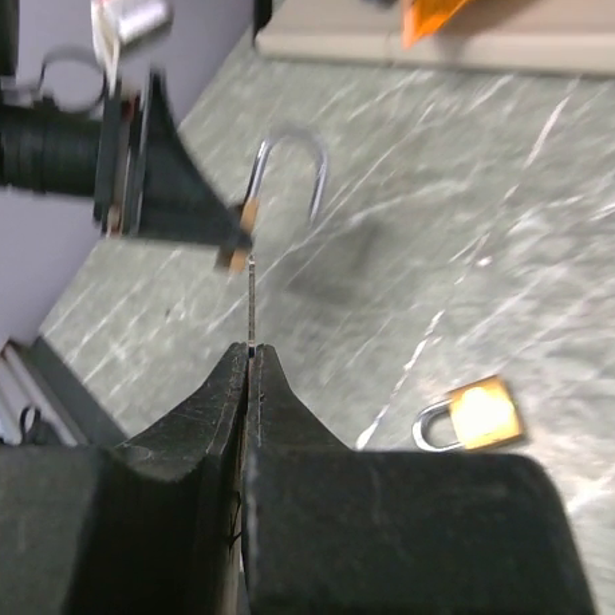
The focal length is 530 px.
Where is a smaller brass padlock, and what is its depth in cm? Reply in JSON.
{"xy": [480, 407], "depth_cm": 29.0}
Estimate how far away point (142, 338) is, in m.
0.539
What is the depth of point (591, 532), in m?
0.243
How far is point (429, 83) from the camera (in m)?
0.465
